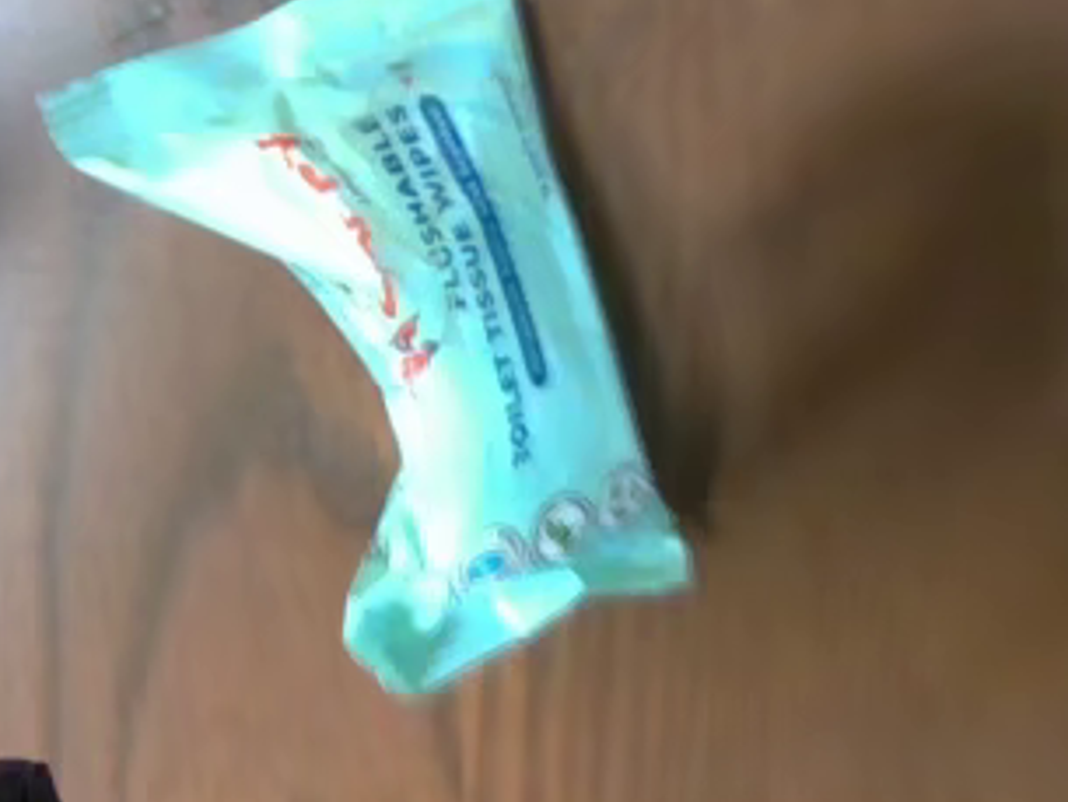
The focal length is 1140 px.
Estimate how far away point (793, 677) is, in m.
0.27
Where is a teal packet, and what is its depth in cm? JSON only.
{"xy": [327, 131], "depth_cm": 16.8}
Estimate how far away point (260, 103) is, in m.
0.17
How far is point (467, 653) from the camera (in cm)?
20.8
